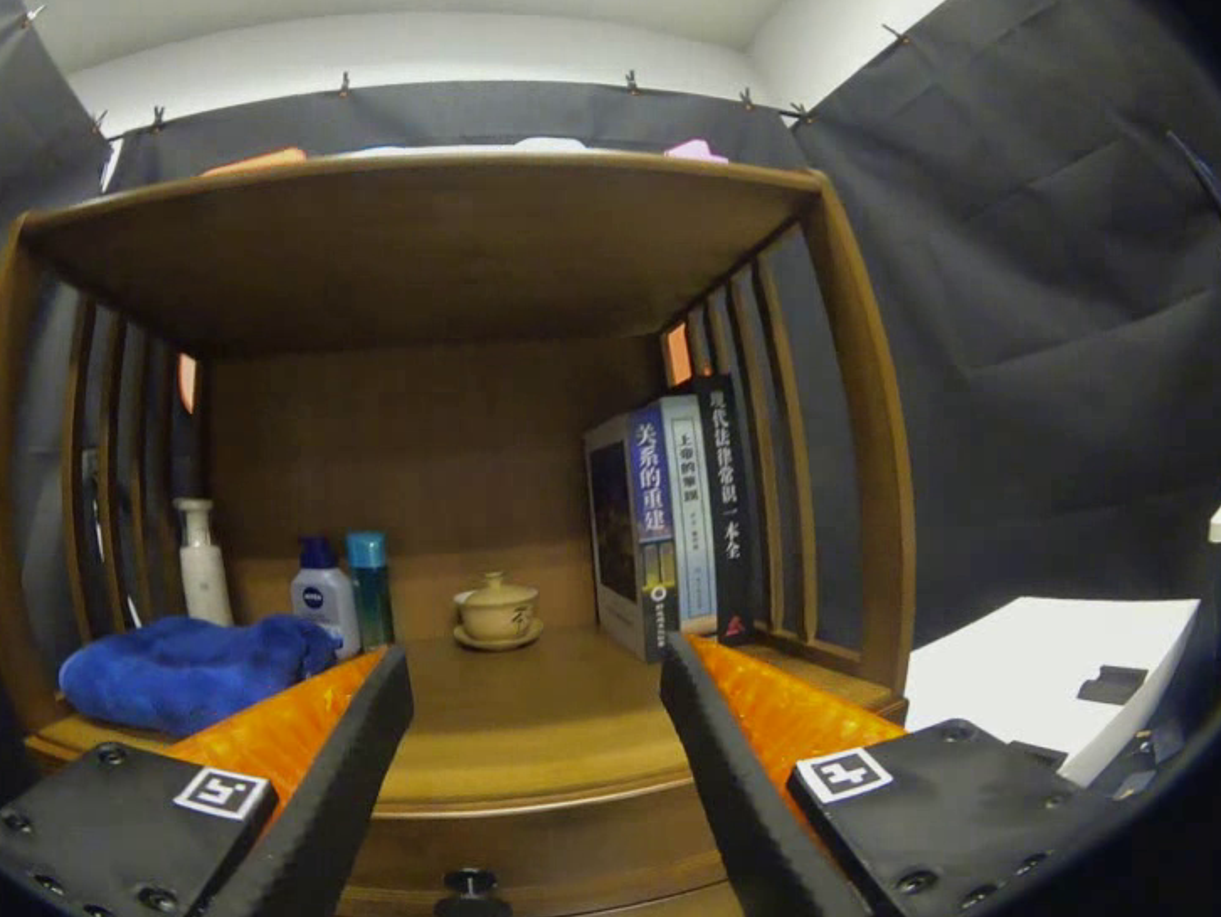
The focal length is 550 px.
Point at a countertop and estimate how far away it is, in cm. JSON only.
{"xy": [530, 744], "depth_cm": 27.2}
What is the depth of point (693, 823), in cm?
20.3
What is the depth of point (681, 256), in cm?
38.7
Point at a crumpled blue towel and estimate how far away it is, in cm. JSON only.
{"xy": [187, 670], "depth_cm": 25.2}
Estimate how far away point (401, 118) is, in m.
1.009
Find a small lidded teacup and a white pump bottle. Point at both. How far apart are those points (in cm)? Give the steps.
Small lidded teacup: at (495, 611), depth: about 45.8 cm
White pump bottle: at (206, 562), depth: about 43.0 cm
Difference in the image plane: about 27.0 cm
Depth difference = 45.8 - 43.0 = 2.8 cm
Straight-line distance = sqrt(difference in the image plane^2 + depth difference^2) = sqrt(27.0^2 + 2.8^2) = 27.1 cm
